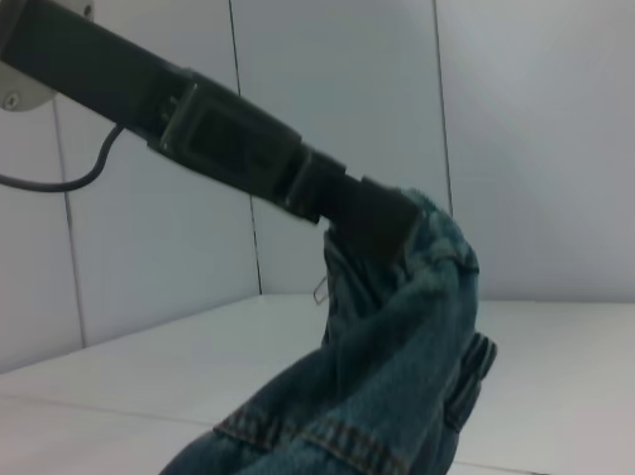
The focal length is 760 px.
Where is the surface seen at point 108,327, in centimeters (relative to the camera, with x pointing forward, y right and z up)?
(109.4, -29.9, -12.9)

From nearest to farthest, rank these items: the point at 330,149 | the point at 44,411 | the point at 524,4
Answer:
the point at 44,411, the point at 524,4, the point at 330,149

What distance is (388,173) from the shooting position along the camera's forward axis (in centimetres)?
118.4

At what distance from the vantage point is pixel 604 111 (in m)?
1.00

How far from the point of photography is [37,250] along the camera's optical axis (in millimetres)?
1005

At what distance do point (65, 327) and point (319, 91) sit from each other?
53.3 cm

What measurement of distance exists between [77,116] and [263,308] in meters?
0.41

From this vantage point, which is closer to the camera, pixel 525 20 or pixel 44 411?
pixel 44 411

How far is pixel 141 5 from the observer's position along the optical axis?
1150 millimetres

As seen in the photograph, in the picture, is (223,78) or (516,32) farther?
(223,78)

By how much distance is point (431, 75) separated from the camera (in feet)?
3.68

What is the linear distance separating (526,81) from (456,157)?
14.5cm

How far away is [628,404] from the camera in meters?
0.64

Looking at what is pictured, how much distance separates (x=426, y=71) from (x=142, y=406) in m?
0.64

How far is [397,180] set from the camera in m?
1.18

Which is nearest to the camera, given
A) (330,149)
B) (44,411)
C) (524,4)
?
(44,411)

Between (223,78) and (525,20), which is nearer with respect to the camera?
(525,20)

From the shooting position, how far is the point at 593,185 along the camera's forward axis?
1023 mm

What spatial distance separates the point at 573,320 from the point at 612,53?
34.3cm

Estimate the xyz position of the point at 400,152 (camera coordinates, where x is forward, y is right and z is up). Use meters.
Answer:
(1.168, 0.127, 0.131)

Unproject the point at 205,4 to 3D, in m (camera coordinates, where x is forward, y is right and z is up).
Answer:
(1.258, -0.185, 0.387)

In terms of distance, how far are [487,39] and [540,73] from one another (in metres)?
0.09

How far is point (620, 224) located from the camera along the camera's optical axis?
3.323ft
